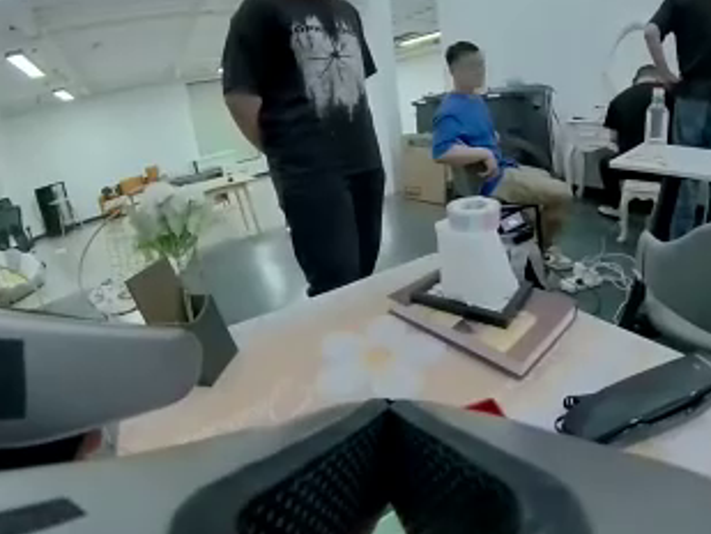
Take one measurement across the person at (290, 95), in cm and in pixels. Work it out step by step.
Physical size ≈ 39.1 cm
Opposite edges: (225, 107), (364, 83)
Size in pixels = √((364 − 225)² + (107 − 83)²) = 141 px
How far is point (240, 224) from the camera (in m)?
3.375
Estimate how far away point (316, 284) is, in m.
0.977
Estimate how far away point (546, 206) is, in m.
1.692
